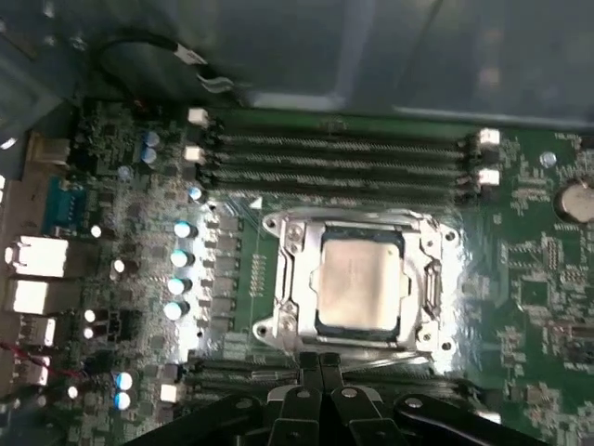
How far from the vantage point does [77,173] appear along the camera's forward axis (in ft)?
0.632

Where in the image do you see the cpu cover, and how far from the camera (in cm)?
(290,269), 18.8 cm

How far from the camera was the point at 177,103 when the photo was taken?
205 millimetres

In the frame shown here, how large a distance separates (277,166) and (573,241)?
0.161 meters

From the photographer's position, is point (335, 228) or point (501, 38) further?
point (335, 228)

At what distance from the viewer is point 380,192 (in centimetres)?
19.5

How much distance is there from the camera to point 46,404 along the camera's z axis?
176mm

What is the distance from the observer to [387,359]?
18.5 centimetres

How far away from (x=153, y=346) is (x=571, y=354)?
8.38 inches

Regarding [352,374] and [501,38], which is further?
[352,374]

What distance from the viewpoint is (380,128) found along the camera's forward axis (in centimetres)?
19.9

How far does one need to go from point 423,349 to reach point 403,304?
0.081ft

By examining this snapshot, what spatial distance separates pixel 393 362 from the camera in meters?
0.184

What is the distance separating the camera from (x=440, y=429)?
9.6 centimetres

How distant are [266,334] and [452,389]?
95 mm

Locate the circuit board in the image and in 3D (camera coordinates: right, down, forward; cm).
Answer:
(520,269), at (11.8, 2.2, 19.1)

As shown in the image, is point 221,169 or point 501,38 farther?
point 221,169

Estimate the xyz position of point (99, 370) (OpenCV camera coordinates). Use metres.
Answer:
(-0.096, 0.071, 0.180)

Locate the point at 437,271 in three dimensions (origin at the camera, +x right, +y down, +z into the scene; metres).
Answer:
(0.072, 0.023, 0.186)
